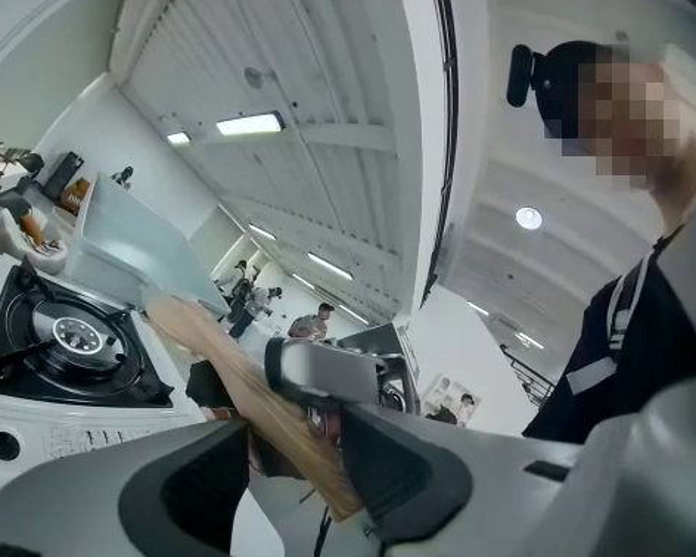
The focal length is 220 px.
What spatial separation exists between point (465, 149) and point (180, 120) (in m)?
5.225

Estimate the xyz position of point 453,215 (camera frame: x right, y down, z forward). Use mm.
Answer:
(2559, -1513, 5286)

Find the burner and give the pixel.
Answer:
(71, 342)

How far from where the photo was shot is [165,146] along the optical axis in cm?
391.6

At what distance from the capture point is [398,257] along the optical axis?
3392 mm

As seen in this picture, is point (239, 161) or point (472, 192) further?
point (472, 192)

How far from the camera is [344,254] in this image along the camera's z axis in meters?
4.562

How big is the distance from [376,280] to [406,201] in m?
2.895

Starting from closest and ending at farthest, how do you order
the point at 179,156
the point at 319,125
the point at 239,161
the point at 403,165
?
the point at 403,165 → the point at 319,125 → the point at 239,161 → the point at 179,156

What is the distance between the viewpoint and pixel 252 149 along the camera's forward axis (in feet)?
10.144

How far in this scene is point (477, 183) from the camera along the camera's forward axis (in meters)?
4.297

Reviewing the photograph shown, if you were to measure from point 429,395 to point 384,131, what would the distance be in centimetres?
470.0

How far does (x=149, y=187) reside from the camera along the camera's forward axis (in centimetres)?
394.4

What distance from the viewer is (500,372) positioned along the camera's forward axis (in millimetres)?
4666

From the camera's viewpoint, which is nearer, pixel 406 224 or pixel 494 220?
pixel 406 224

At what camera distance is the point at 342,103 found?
170.4cm

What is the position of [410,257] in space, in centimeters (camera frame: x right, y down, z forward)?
(76.5, -26.3, 275.5)

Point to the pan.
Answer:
(131, 254)

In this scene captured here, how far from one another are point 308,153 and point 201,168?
14.035ft
